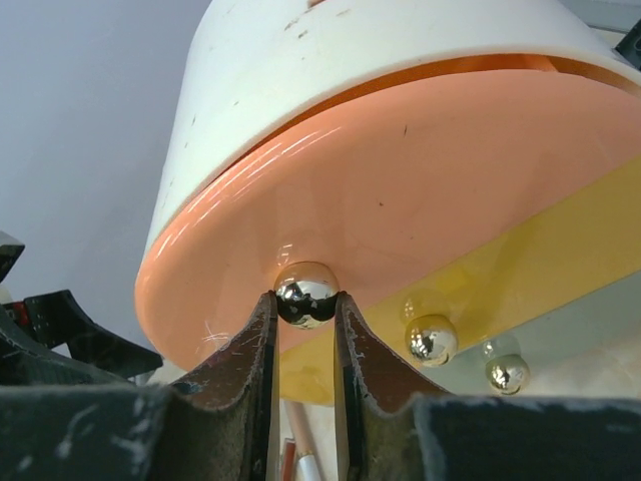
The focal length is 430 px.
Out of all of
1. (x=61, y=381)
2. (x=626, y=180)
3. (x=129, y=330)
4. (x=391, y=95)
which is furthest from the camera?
(x=129, y=330)

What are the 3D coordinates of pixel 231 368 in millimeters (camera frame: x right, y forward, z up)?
(-17, 84, -25)

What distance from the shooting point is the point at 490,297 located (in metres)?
0.170

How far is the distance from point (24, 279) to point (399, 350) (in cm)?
59.0

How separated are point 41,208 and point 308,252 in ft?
1.760

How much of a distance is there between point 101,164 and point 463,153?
1.751 ft

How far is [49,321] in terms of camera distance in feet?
1.284

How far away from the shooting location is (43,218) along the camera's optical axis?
552mm

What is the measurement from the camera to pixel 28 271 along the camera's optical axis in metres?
0.583

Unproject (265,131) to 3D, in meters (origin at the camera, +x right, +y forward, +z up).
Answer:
(-0.015, 0.120, 0.030)

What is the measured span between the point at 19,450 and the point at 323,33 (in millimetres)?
127

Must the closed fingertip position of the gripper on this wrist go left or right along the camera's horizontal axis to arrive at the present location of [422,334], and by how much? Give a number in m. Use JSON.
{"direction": "right", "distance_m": 0.044}

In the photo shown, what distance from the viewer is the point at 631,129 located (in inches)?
4.62

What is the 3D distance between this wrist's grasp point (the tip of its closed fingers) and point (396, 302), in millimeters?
36

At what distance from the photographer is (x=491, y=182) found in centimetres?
12.6

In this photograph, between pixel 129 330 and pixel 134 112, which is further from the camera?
pixel 129 330

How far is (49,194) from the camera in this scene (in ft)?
1.771

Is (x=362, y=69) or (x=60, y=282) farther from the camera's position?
(x=60, y=282)

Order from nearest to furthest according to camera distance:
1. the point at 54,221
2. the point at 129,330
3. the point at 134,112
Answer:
1. the point at 134,112
2. the point at 54,221
3. the point at 129,330

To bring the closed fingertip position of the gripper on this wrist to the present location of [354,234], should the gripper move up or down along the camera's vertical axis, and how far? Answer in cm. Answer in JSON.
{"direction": "up", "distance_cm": 2.3}

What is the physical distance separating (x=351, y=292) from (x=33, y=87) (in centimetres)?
49.0

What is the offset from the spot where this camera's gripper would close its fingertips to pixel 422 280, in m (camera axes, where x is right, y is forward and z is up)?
(0.040, 0.008, 0.007)

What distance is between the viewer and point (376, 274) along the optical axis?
5.94 inches

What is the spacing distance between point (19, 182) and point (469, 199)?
56.7 cm

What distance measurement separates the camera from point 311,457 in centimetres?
37.7

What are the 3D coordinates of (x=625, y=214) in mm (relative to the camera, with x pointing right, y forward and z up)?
(102, 142, 9)

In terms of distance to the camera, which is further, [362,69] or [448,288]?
[448,288]
